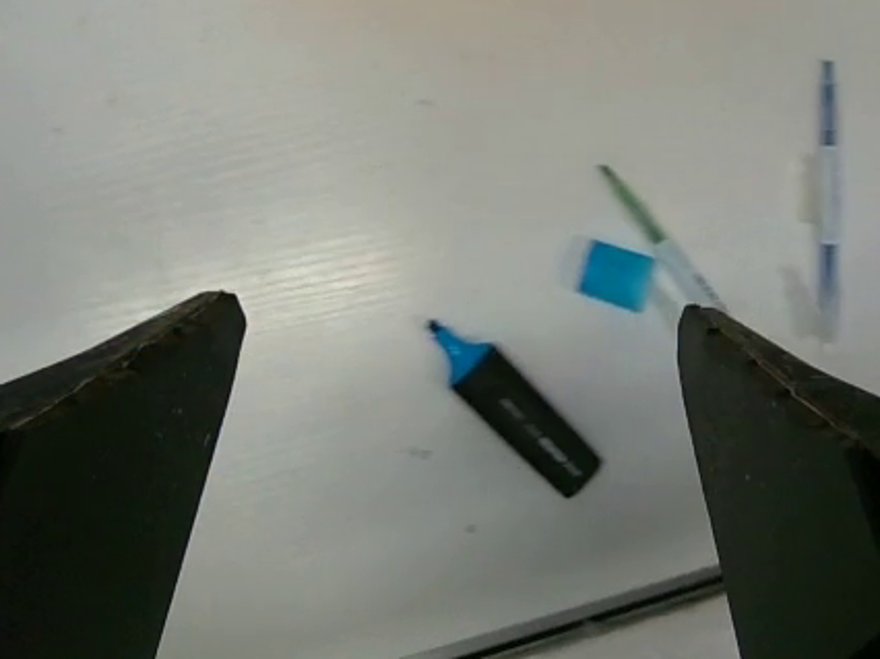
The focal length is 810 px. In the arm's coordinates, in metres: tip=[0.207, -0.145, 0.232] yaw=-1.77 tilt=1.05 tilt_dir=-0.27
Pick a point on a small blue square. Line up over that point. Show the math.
Small blue square: pixel (618, 275)
Going straight down, the gripper lands at: (418, 344)
Error right in the picture ≈ 0.090 m
Error up in the picture ≈ 0.031 m
Picture right, in the arm's axes = (cos(yaw), sin(yaw)) = (cos(-1.77), sin(-1.77)) = (-0.198, -0.980)
Picture up, in the arm's axes = (-sin(yaw), cos(yaw)) = (0.980, -0.198)
Move = error right * picture right + error up * picture up = 0.090 * (-0.198, -0.980) + 0.031 * (0.980, -0.198) = (0.013, -0.094) m
Goal = tip + move = (0.207, -0.145) + (0.013, -0.094) = (0.220, -0.239) m
Length of the move = sqrt(0.013^2 + (-0.094)^2) = 0.095 m
Lined up before moving (within 0.02 m)? 0.095 >= 0.02, so no
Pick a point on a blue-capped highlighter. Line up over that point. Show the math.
Blue-capped highlighter: pixel (494, 389)
Going straight down, the gripper lands at: (418, 344)
Error right in the picture ≈ 0.033 m
Error up in the picture ≈ -0.019 m
Picture right, in the arm's axes = (cos(yaw), sin(yaw)) = (cos(-1.77), sin(-1.77)) = (-0.198, -0.980)
Picture up, in the arm's axes = (-sin(yaw), cos(yaw)) = (0.980, -0.198)
Move = error right * picture right + error up * picture up = 0.033 * (-0.198, -0.980) + (-0.019) * (0.980, -0.198) = (-0.025, -0.029) m
Goal = tip + move = (0.207, -0.145) + (-0.025, -0.029) = (0.182, -0.174) m
Length of the move = sqrt((-0.025)^2 + (-0.029)^2) = 0.038 m
Lined up before moving (within 0.02 m)? 0.038 >= 0.02, so no
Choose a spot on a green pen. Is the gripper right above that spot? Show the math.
Green pen: pixel (674, 259)
Going straight down, the gripper lands at: (418, 344)
Error right in the picture ≈ 0.118 m
Error up in the picture ≈ 0.040 m
Picture right, in the arm's axes = (cos(yaw), sin(yaw)) = (cos(-1.77), sin(-1.77)) = (-0.198, -0.980)
Picture up, in the arm's axes = (-sin(yaw), cos(yaw)) = (0.980, -0.198)
Move = error right * picture right + error up * picture up = 0.118 * (-0.198, -0.980) + 0.040 * (0.980, -0.198) = (0.016, -0.124) m
Goal = tip + move = (0.207, -0.145) + (0.016, -0.124) = (0.223, -0.269) m
Length of the move = sqrt(0.016^2 + (-0.124)^2) = 0.125 m
Lined up (within 0.02 m)? 0.125 >= 0.02, so no
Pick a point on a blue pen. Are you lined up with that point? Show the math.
Blue pen: pixel (829, 155)
Going straight down, the gripper lands at: (418, 344)
Error right in the picture ≈ 0.198 m
Error up in the picture ≈ 0.093 m
Picture right, in the arm's axes = (cos(yaw), sin(yaw)) = (cos(-1.77), sin(-1.77)) = (-0.198, -0.980)
Picture up, in the arm's axes = (-sin(yaw), cos(yaw)) = (0.980, -0.198)
Move = error right * picture right + error up * picture up = 0.198 * (-0.198, -0.980) + 0.093 * (0.980, -0.198) = (0.052, -0.212) m
Goal = tip + move = (0.207, -0.145) + (0.052, -0.212) = (0.259, -0.357) m
Length of the move = sqrt(0.052^2 + (-0.212)^2) = 0.218 m
Lined up (within 0.02 m)? 0.218 >= 0.02, so no
